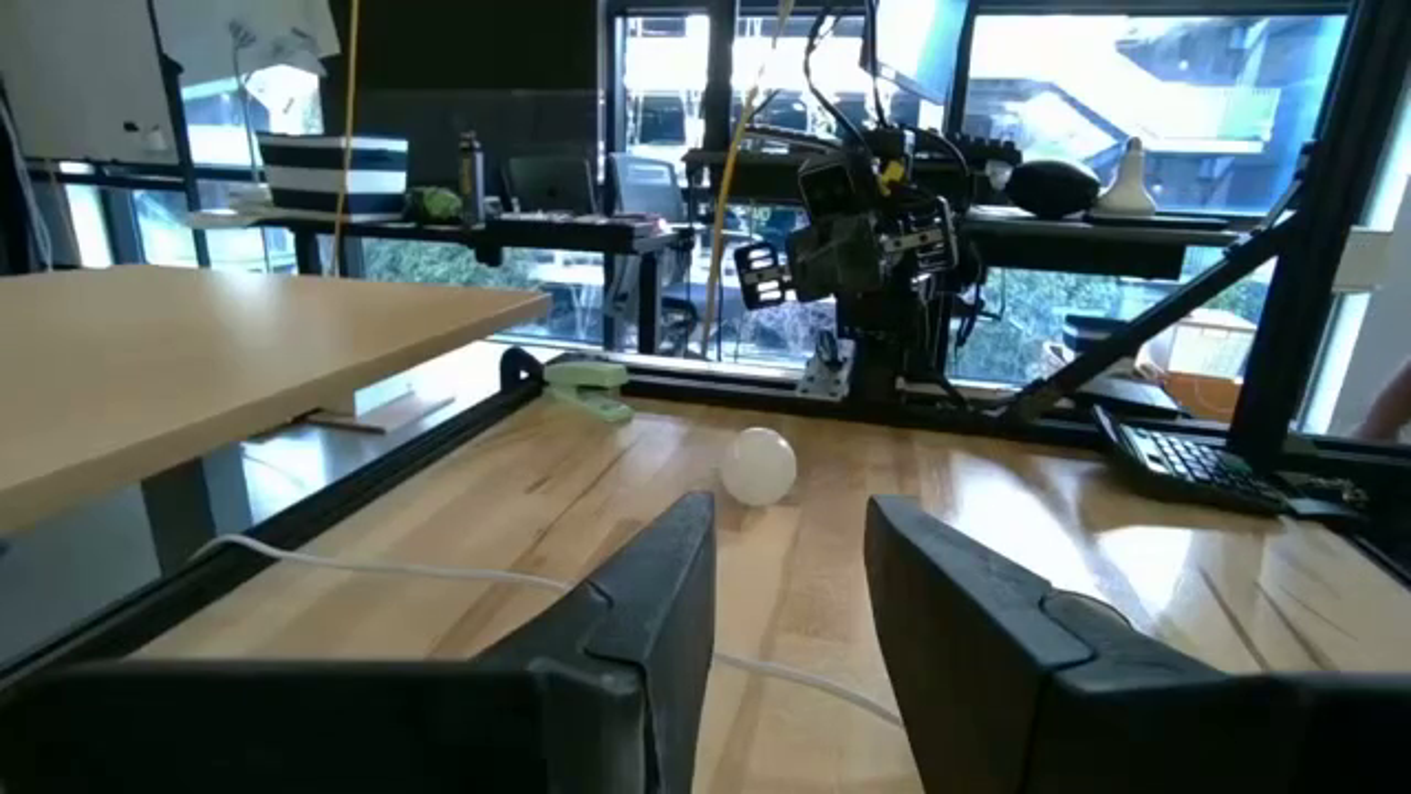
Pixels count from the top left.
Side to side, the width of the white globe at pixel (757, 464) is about 2.3 in.
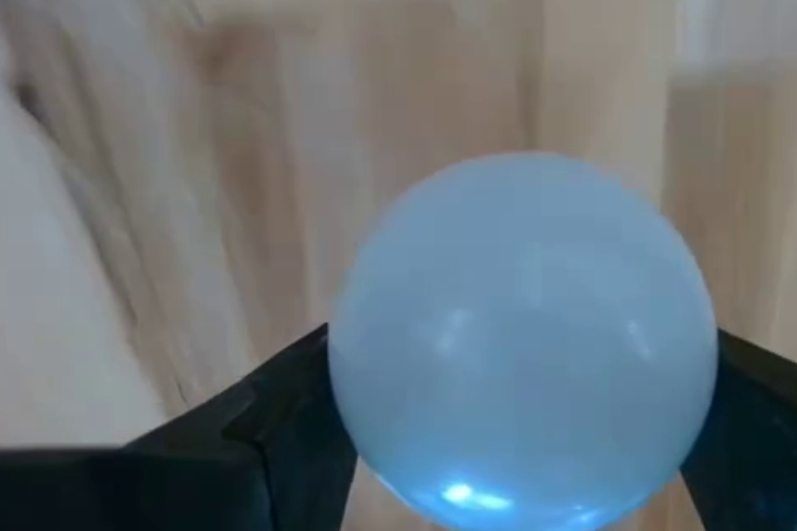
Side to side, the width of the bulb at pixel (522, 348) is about 2.2 in.
